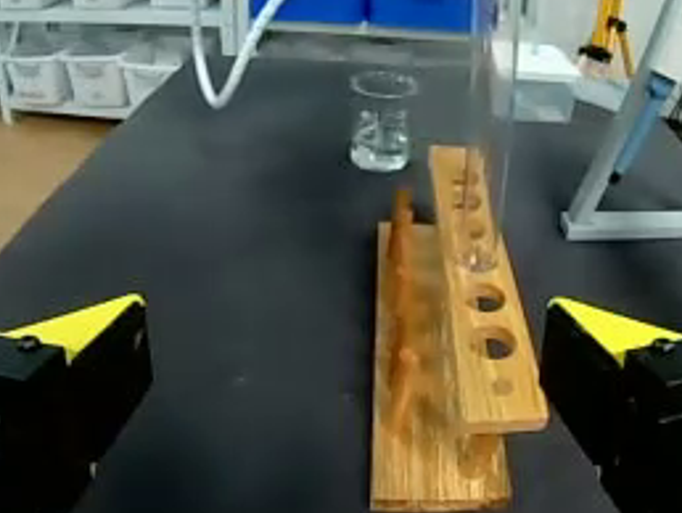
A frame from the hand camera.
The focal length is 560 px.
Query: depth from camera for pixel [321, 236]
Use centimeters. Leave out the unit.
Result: 45.2
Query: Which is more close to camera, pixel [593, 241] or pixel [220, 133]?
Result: pixel [593, 241]
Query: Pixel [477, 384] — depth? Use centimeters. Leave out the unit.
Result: 22.3
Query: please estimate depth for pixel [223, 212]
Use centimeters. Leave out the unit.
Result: 47.4
